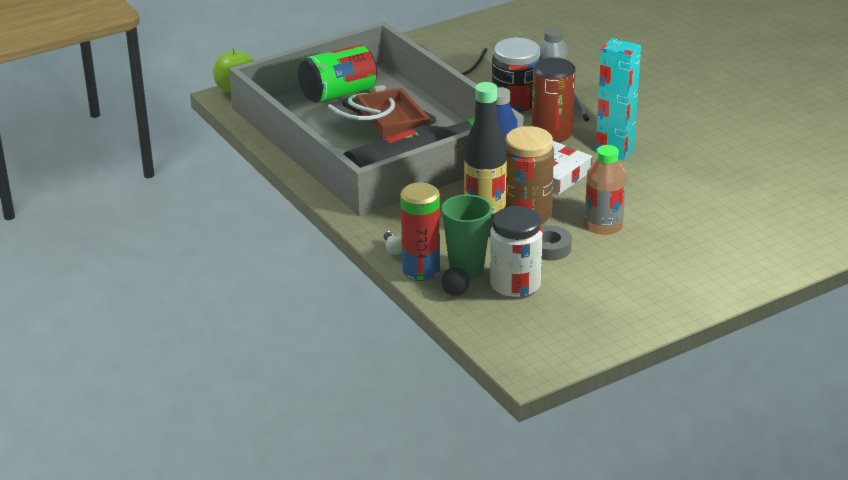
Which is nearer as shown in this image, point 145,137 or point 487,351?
point 487,351

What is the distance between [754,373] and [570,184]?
1.25 meters

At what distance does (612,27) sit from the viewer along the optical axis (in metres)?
2.95

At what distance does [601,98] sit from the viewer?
2.53m

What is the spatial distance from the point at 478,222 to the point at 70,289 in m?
1.88

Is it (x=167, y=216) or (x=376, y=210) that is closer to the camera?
(x=376, y=210)

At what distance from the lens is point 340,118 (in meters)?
2.68

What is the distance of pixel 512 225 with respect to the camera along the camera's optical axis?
7.258 ft

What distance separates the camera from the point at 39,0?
162.96 inches

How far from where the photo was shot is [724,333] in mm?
2229

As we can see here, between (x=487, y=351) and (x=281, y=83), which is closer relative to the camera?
(x=487, y=351)

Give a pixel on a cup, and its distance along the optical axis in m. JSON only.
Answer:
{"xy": [467, 232], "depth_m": 2.248}

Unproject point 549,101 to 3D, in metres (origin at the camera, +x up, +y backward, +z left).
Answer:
(0.216, -2.569, -0.196)

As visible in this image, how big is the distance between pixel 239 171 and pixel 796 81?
1910mm

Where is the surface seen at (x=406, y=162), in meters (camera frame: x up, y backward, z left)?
(0.115, -2.443, 0.026)

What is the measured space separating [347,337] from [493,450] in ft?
1.65

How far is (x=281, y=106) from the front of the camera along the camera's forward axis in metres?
2.57

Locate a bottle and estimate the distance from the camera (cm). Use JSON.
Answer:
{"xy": [605, 193], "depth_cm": 235.2}

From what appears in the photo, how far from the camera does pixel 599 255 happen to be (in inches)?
92.41
